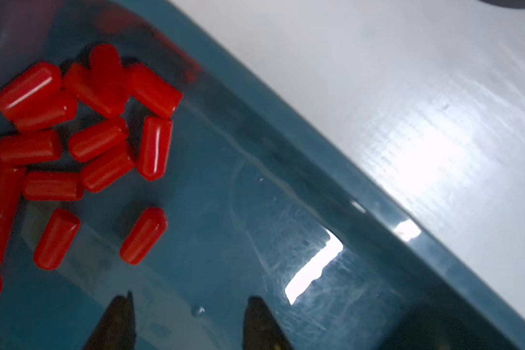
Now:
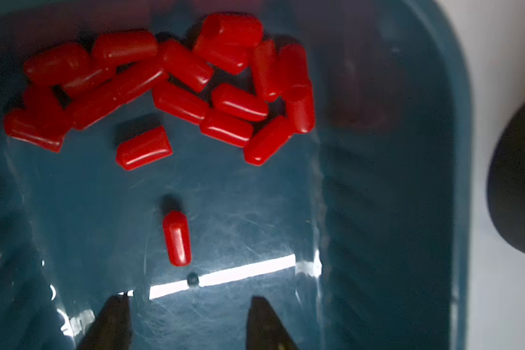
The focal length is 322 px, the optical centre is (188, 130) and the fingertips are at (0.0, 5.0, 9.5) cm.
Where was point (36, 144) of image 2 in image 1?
out of view
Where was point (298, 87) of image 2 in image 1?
[127, 78]
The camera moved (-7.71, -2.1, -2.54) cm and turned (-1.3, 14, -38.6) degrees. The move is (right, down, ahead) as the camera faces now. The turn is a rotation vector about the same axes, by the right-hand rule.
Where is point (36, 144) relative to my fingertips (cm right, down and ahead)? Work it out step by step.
Match in image 1: out of view, so can't triangulate
Estimated depth ≈ 13.1 cm
Right of the camera = (x - centre x) * depth / focal length = (36 - 188) * 13.1 / 322 = -6.2 cm
Down from the camera = (y - centre y) * depth / focal length = (144 - 130) * 13.1 / 322 = 0.6 cm
From the fingertips = (right, down, depth) - fingertips = (-6.2, 0.6, 13.1) - (0.0, 5.0, 9.5) = (-6.2, -4.4, 3.6) cm
If I closed now, would that point be between the fingertips? no
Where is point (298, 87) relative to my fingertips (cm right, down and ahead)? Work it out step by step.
Match in image 1: (127, 78)
Lens distortion: small
With the camera's turn undone = (127, 78) rotated by (1.3, -14, 38.6) degrees = (99, 12)
Parallax in x = 99 - 298 = -199 px
Pixels from centre = 99 - 188 = -89 px
Depth = (focal length * move right - pixels from centre * move ahead) / parallax = (322 * (-7.71) - (-89) * (-2.54)) / (-199) = (-2482.62 - 226.06) / (-199) = -2708.68 / (-199) = 13.6 cm
Right of the camera = (x - centre x) * depth / focal length = (298 - 188) * 13.6 / 322 = 4.6 cm
Down from the camera = (y - centre y) * depth / focal length = (87 - 130) * 13.6 / 322 = -1.8 cm
From the fingertips = (right, down, depth) - fingertips = (4.6, -1.8, 13.6) - (0.0, 5.0, 9.5) = (4.6, -6.8, 4.1) cm
If I closed now, would that point be between the fingertips? no
